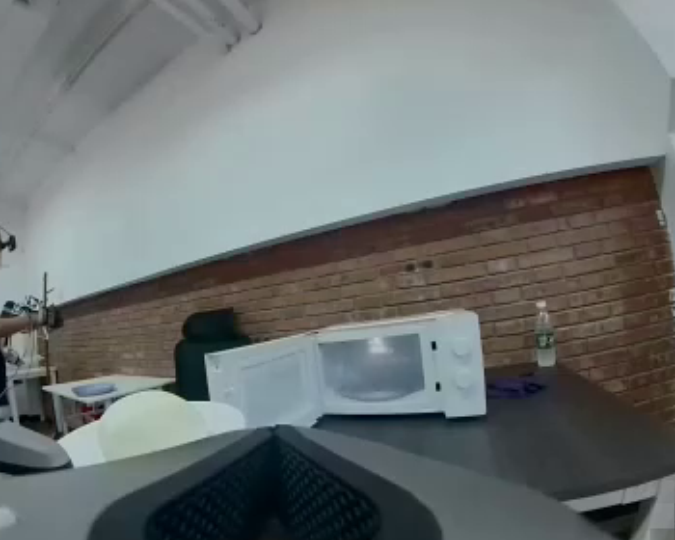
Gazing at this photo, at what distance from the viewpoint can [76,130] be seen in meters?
2.085

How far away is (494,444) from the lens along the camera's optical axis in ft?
1.685

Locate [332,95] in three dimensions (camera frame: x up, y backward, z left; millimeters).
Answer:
(830, -1294, 0)

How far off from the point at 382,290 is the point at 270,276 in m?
0.566

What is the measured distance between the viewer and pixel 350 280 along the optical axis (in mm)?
1323

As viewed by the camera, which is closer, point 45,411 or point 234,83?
point 234,83

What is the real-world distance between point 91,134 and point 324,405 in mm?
3225

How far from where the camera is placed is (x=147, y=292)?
176.1cm

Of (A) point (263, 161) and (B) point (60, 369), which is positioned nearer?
(A) point (263, 161)

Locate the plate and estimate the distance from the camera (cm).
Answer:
(145, 425), 15.6 cm

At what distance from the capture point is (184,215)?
1.525 m

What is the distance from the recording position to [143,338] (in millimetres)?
1747

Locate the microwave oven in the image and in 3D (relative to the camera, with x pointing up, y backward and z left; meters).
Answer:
(367,367), at (-0.276, -0.814, -0.090)

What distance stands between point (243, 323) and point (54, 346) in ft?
9.296

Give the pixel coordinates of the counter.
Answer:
(569,446)

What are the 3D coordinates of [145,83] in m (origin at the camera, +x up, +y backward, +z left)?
(1.580, -1.854, 1.502)

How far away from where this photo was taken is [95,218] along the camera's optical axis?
74.67 inches

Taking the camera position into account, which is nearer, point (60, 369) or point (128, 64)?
point (128, 64)

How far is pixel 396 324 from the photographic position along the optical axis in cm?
75.4

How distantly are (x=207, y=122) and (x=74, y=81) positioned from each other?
1.520 meters
